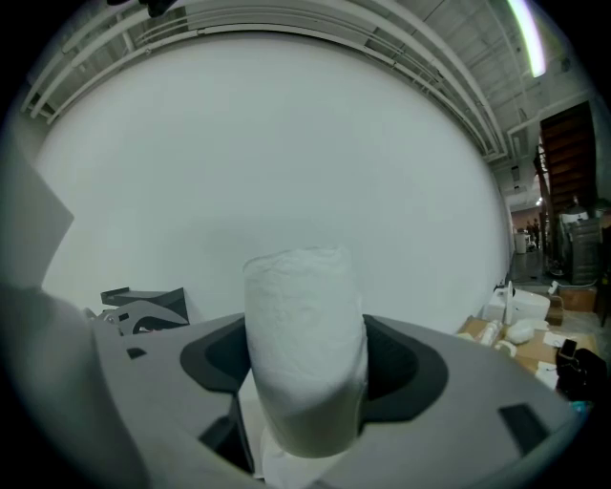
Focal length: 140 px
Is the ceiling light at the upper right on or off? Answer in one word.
on
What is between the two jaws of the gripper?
a white cylinder
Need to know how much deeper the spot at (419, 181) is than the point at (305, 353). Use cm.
34.4
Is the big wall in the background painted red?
no, it's white
